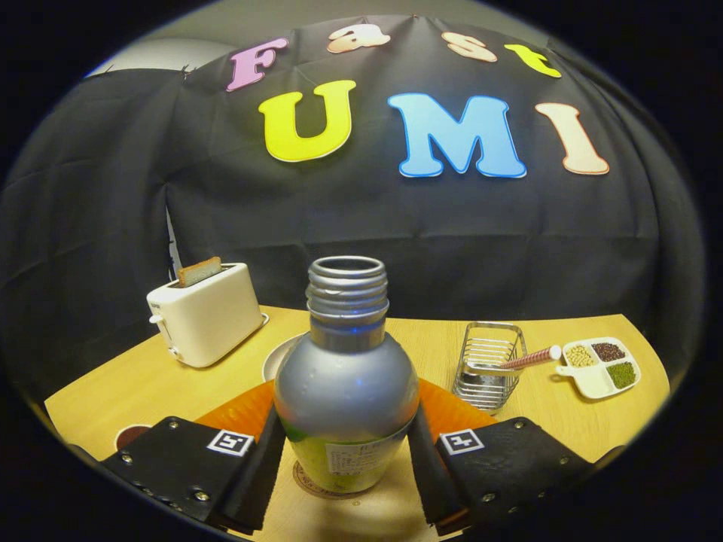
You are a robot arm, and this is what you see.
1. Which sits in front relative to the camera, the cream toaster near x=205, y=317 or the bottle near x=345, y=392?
bottle
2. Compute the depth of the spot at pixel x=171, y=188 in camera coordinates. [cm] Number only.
75.7
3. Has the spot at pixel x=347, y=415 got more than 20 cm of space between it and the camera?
no
